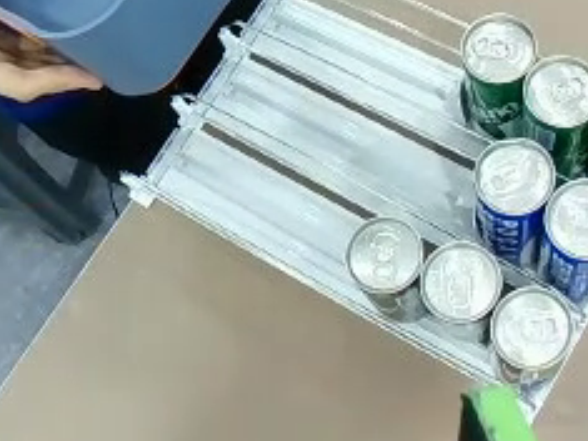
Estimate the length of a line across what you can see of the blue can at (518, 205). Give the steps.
Physical span ≈ 4.3 cm
Opposite edges: (476, 205), (544, 205)
Apparent span = 544 − 476 = 68 px
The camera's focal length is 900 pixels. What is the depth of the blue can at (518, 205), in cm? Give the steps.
Distance = focal length × physical span / apparent span = 900 × 4.3 / 68 = 56.9 cm
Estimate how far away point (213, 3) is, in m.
0.529
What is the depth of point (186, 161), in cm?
77.2
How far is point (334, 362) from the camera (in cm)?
67.4
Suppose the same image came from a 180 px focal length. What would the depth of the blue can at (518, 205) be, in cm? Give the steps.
Distance = focal length × physical span / apparent span = 180 × 4.3 / 68 = 11.4 cm
